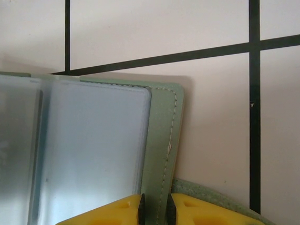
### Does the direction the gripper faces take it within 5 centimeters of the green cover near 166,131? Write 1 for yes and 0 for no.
1

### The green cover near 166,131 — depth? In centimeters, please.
9.1 centimeters

